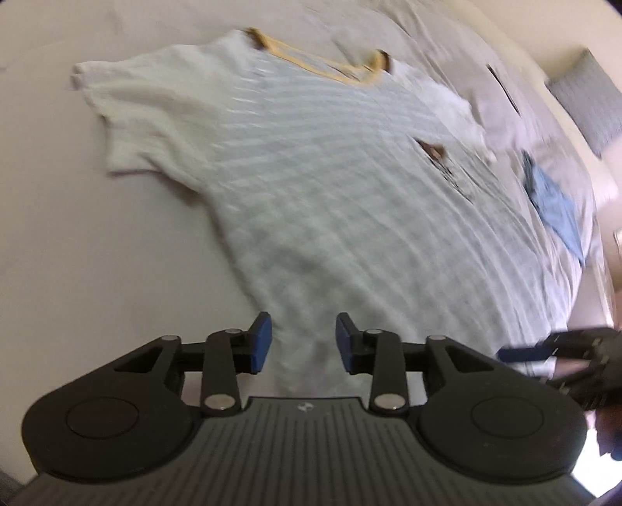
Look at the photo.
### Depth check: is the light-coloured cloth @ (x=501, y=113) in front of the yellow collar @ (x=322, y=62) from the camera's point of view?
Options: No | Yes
No

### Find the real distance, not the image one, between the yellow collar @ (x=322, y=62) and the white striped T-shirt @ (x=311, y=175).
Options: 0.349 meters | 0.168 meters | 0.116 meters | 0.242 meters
0.242 meters

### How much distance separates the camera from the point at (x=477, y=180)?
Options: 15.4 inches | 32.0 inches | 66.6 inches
15.4 inches

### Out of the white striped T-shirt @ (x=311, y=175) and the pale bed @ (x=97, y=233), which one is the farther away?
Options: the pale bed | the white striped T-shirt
the white striped T-shirt

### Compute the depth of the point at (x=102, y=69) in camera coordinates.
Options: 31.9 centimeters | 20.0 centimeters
20.0 centimeters

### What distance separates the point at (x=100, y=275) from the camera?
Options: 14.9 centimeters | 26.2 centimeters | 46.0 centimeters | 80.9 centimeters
14.9 centimeters

